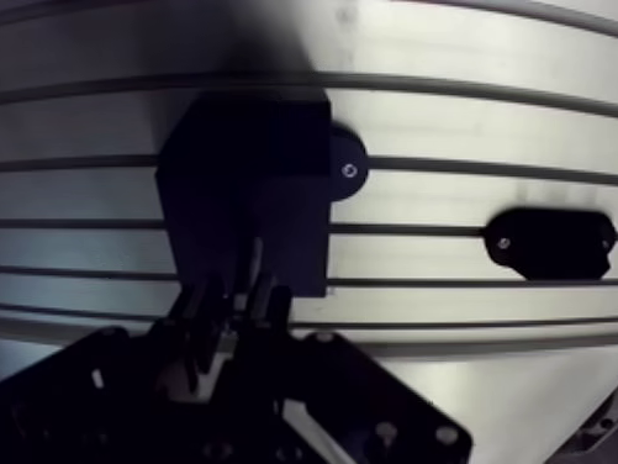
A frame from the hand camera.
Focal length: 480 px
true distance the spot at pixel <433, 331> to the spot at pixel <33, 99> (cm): 33.7
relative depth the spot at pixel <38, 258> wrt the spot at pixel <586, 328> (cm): -5.0
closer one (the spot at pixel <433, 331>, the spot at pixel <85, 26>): spot at pixel <85, 26>
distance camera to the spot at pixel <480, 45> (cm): 21.6
